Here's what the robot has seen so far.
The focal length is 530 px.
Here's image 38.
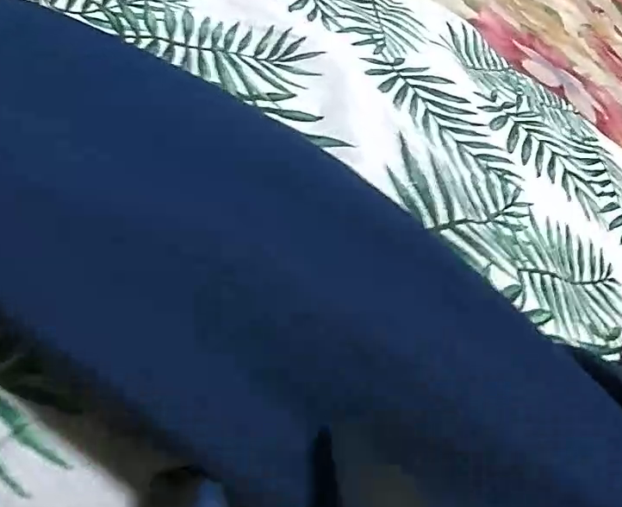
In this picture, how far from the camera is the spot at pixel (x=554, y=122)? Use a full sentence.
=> The estimated depth of the spot at pixel (x=554, y=122) from the camera is 35.2 centimetres.
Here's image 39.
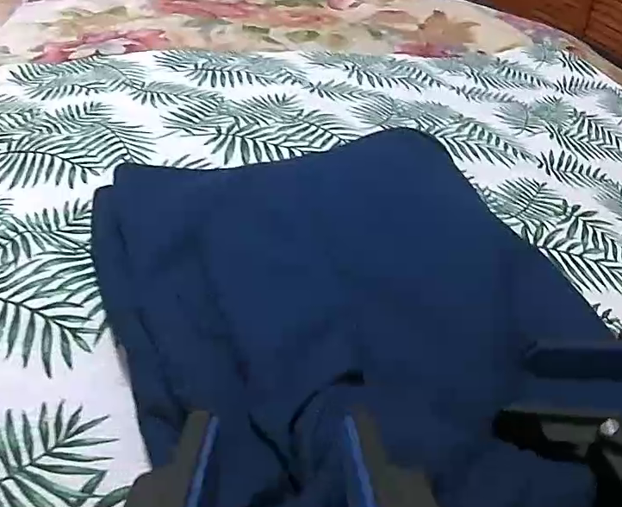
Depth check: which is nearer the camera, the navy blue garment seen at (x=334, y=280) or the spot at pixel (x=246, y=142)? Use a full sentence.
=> From the camera's viewpoint, the closer of the navy blue garment seen at (x=334, y=280) and the spot at pixel (x=246, y=142) is the navy blue garment seen at (x=334, y=280).
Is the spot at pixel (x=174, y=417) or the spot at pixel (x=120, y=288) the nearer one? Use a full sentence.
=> The spot at pixel (x=174, y=417) and the spot at pixel (x=120, y=288) differ in depth, and the closer of them is the spot at pixel (x=174, y=417).
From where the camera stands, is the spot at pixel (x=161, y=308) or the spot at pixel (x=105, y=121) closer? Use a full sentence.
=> Of the spot at pixel (x=161, y=308) and the spot at pixel (x=105, y=121), the lower depth value goes to the spot at pixel (x=161, y=308).
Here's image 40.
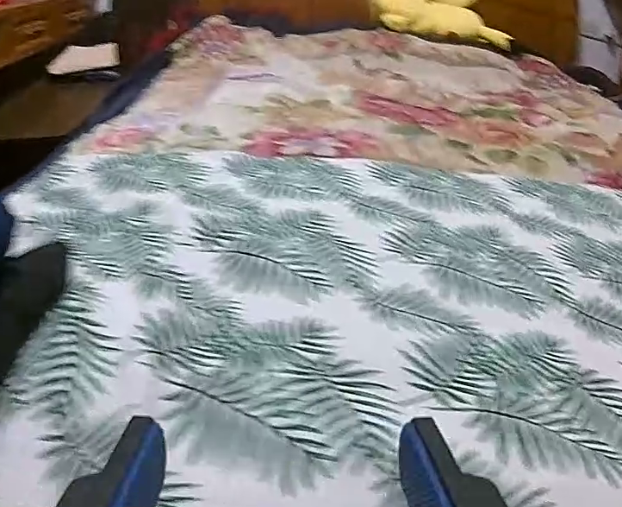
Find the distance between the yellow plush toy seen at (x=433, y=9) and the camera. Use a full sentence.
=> From the viewpoint of this photo, the yellow plush toy seen at (x=433, y=9) is 168.2 centimetres away.
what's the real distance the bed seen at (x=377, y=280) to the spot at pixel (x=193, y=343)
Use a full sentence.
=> Going straight from the bed seen at (x=377, y=280) to the spot at pixel (x=193, y=343) covers 19.1 centimetres.
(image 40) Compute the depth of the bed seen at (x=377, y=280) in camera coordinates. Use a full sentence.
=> The depth of the bed seen at (x=377, y=280) is 49.7 centimetres.
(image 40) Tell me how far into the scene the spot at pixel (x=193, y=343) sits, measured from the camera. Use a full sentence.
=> The distance from the camera to the spot at pixel (x=193, y=343) is 38.8 centimetres.
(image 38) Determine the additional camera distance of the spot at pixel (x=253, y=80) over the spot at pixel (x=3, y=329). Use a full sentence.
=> The camera's distance to the spot at pixel (x=253, y=80) is greater than its distance to the spot at pixel (x=3, y=329) by 12.0 centimetres.
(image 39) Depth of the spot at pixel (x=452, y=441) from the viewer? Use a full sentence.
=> In camera coordinates, the spot at pixel (x=452, y=441) has a depth of 19.0 centimetres.
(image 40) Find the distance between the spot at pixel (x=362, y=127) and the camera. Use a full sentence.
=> The spot at pixel (x=362, y=127) is at a depth of 94.2 centimetres.
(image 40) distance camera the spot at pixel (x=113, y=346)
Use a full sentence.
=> The distance from the camera to the spot at pixel (x=113, y=346) is 36.5 centimetres.
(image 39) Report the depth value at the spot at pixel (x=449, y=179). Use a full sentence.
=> The camera is separated from the spot at pixel (x=449, y=179) by 38.2 centimetres.
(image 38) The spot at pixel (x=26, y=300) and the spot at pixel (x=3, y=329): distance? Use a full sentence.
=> Measured point to point, the spot at pixel (x=26, y=300) and the spot at pixel (x=3, y=329) are 1.4 centimetres apart.
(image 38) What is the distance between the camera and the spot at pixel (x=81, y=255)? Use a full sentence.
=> The distance from the camera to the spot at pixel (x=81, y=255) is 9.8 centimetres.
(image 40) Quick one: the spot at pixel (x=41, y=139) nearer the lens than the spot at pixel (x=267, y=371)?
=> nope
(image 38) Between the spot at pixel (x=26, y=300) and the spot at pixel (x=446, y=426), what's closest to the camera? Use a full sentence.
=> Of the spot at pixel (x=26, y=300) and the spot at pixel (x=446, y=426), the one in front from the camera's view is the spot at pixel (x=26, y=300).
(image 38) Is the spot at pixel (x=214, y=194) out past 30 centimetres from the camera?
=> nope
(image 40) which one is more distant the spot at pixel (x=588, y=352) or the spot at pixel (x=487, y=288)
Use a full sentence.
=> Between the spot at pixel (x=588, y=352) and the spot at pixel (x=487, y=288), the more distant from the lens is the spot at pixel (x=487, y=288).
